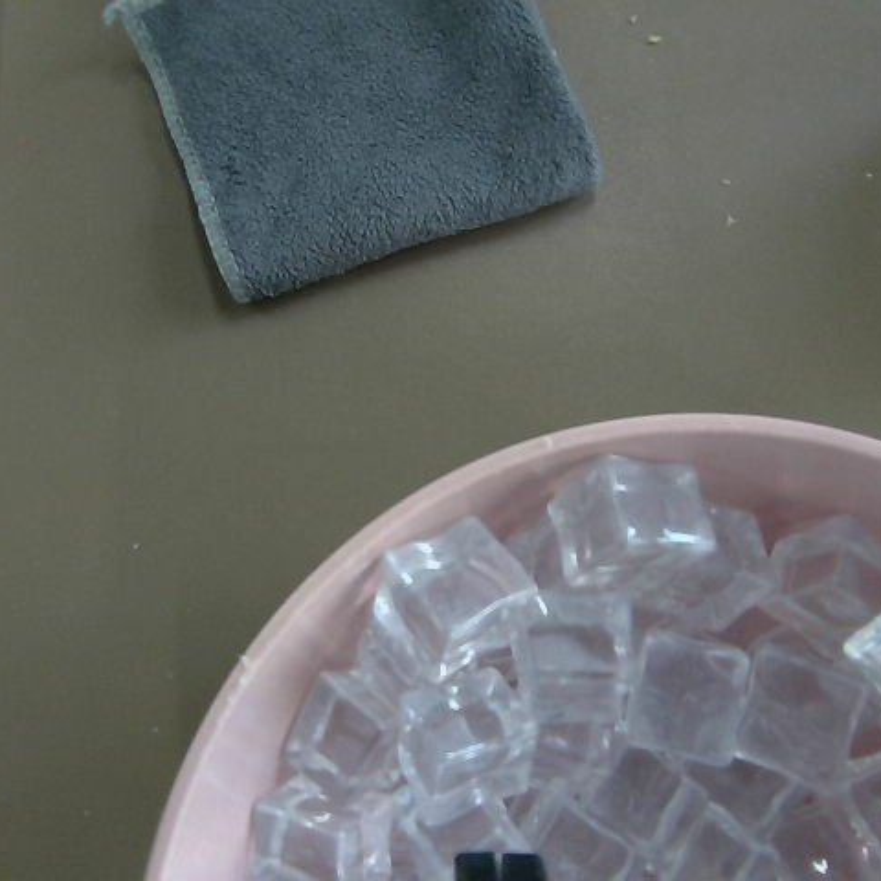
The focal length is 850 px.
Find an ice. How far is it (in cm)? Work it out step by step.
Pixel: (685, 707)
Edge pixels: (675, 754), (701, 641)
Apparent span = sqrt((701 - 675)^2 + (754 - 641)^2) = 116 px
True span ≈ 2.3 cm
Distance from the camera = focal length * true span / apparent span = 850 * 2.3 / 116 = 16.9 cm
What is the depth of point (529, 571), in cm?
17.4
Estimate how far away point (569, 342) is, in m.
0.27
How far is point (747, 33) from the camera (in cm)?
28.5
